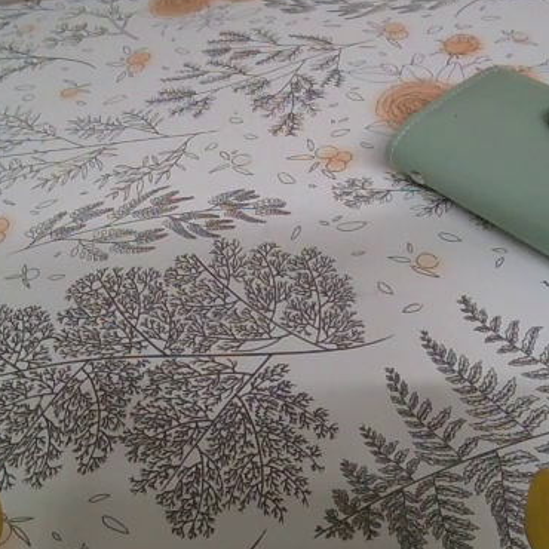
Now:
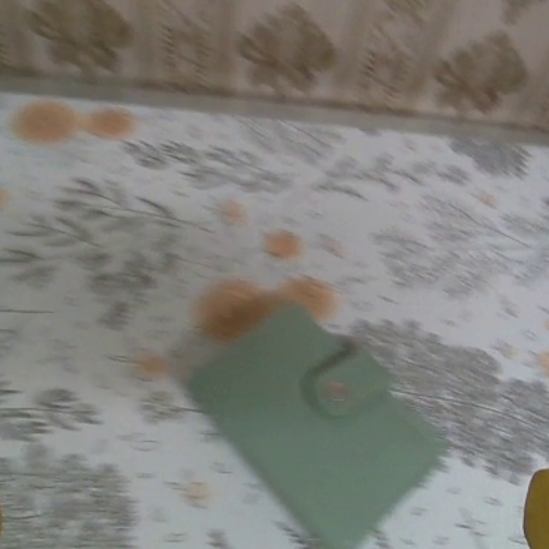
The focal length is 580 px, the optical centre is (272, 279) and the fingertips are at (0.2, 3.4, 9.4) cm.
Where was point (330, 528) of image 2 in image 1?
out of view
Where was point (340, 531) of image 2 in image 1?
out of view
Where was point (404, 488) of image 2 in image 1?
out of view
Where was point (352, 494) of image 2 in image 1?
out of view
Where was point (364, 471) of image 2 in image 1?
out of view
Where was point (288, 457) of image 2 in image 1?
[540, 192]
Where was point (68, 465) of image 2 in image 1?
[262, 253]
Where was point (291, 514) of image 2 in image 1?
out of view
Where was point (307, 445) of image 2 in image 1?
out of view
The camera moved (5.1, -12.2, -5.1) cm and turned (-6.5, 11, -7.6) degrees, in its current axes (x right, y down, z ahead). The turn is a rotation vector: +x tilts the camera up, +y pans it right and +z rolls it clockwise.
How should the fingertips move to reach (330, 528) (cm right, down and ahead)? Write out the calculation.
Match in image 1: out of view, so can't triangulate
Depth by eye ≈ 24.5 cm
Right of the camera = (x - centre x) × depth / focal length = (330 - 272) × 24.5 / 580 = 2.5 cm
Down from the camera = (y - centre y) × depth / focal length = (528 - 279) × 24.5 / 580 = 10.5 cm
From the fingertips = (right, down, depth) - fingertips = (2.5, 10.5, 24.5) - (0.2, 3.4, 9.4) = (2.3, 7.1, 15.1) cm
Between the fingers? no
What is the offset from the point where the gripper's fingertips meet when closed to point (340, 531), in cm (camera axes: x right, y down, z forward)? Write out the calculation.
Match in image 1: out of view, so can't triangulate
Depth by eye ≈ 24.4 cm
Right of the camera = (x - centre x) × depth / focal length = (340 - 272) × 24.4 / 580 = 2.9 cm
Down from the camera = (y - centre y) × depth / focal length = (531 - 279) × 24.4 / 580 = 10.6 cm
From the fingertips = (right, down, depth) - fingertips = (2.9, 10.6, 24.4) - (0.2, 3.4, 9.4) = (2.7, 7.2, 15.0) cm
Between the fingers? no
